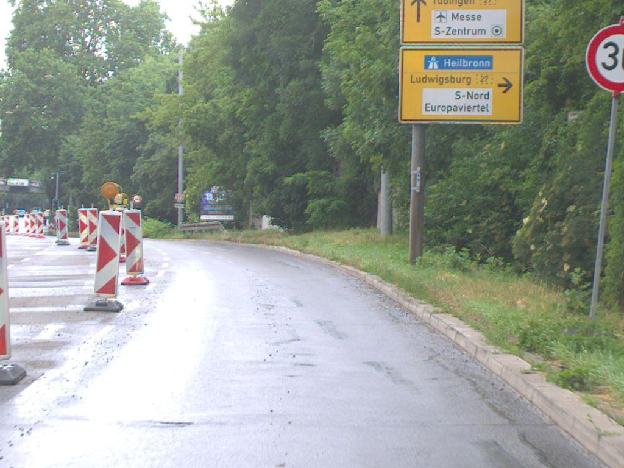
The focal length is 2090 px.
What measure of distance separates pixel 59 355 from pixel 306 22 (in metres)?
51.7

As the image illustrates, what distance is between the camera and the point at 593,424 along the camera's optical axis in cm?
1278

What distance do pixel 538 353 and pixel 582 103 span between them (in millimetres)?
27927

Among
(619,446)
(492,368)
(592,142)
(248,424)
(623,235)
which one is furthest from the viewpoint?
(592,142)

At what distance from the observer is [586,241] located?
33.8m

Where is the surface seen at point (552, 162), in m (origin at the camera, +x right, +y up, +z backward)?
(4.92, 1.46, -42.72)

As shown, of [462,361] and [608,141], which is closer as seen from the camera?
[462,361]

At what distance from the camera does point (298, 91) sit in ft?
238

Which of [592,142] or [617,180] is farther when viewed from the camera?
[592,142]

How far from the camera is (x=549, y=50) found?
45169 mm

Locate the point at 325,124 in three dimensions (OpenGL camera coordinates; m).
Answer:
(0.46, 3.77, -72.41)

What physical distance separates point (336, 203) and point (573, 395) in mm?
53770

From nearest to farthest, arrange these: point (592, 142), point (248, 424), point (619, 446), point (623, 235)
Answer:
point (619, 446) < point (248, 424) < point (623, 235) < point (592, 142)

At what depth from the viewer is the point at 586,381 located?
14670 mm

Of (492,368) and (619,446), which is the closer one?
(619,446)

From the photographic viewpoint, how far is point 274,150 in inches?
3080

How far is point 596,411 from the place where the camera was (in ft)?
44.4

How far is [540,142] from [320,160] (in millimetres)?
30306

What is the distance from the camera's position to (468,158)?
48.4m

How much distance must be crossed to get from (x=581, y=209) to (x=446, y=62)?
4.72 meters

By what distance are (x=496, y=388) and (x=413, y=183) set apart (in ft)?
132

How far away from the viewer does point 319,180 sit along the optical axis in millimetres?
74196

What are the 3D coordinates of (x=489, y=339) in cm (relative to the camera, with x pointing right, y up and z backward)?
(167, -98, -1970)
